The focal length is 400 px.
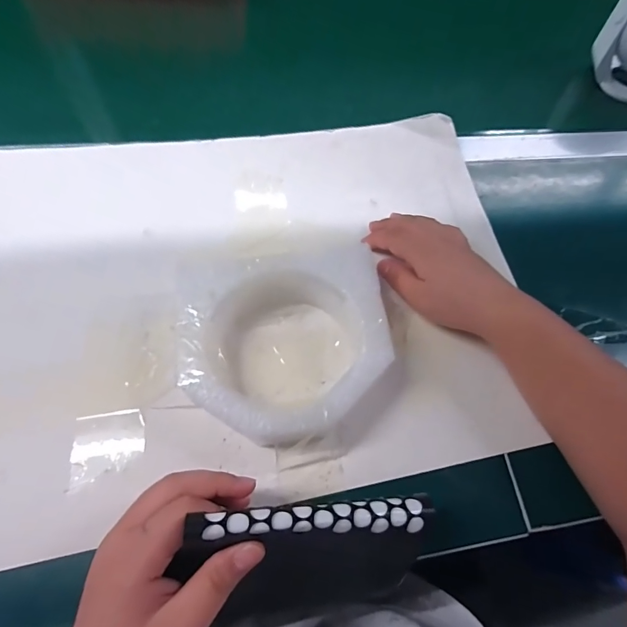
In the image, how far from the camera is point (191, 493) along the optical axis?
21.0cm

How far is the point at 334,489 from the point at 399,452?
0.175ft

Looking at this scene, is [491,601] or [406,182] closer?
[406,182]

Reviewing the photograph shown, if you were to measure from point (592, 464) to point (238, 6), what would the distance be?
0.834 metres

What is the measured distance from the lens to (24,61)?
2.282ft

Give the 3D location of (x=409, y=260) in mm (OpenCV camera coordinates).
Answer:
(79, -42, 317)

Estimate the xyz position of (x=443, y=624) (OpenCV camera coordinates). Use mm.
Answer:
(123, 291, 339)

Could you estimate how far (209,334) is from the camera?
11.11 inches

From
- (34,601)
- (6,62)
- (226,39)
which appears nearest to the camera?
(34,601)

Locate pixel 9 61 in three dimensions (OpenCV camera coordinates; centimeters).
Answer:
(-45.5, -37.8, 67.9)

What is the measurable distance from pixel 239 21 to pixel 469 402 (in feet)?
2.491

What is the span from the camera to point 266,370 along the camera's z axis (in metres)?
0.306

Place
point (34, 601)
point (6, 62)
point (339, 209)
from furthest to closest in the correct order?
point (6, 62), point (339, 209), point (34, 601)

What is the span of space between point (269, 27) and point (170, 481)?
0.794 metres

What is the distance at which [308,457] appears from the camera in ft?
0.893

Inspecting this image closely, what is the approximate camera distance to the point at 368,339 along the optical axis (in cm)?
28.0

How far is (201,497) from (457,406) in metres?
0.190

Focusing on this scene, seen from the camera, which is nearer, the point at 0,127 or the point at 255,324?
the point at 255,324

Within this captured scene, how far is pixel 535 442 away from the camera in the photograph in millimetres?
277

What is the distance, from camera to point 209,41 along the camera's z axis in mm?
759

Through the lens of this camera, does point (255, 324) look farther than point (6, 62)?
No

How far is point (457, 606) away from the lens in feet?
1.165

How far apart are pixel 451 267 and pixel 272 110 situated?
69.8cm
